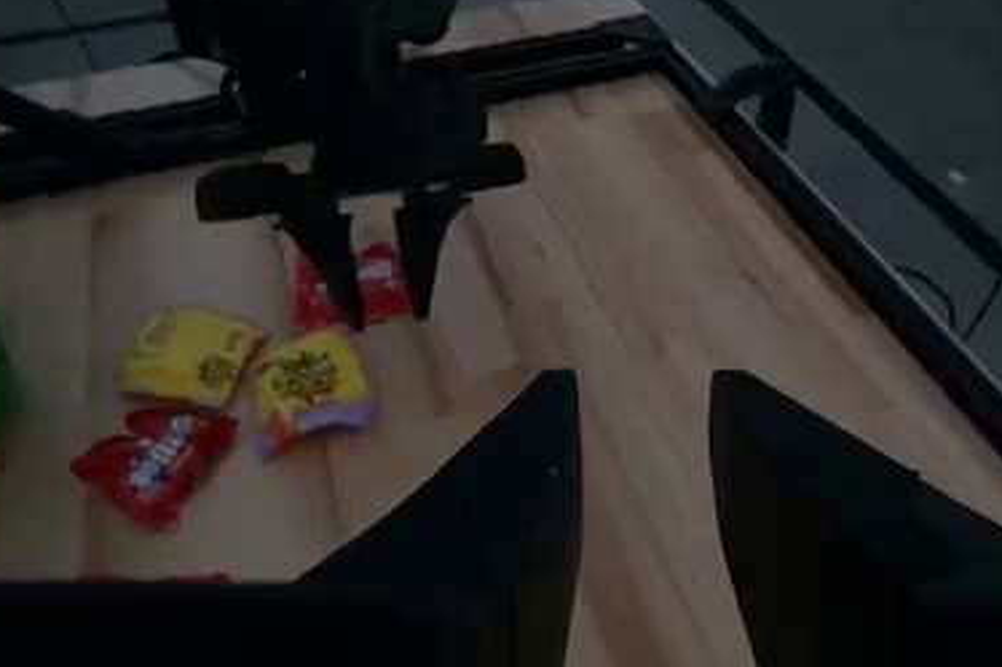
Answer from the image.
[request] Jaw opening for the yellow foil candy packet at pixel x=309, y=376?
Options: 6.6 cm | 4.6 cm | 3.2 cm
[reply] 6.6 cm
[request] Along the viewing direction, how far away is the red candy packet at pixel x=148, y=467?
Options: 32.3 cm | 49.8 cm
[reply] 49.8 cm
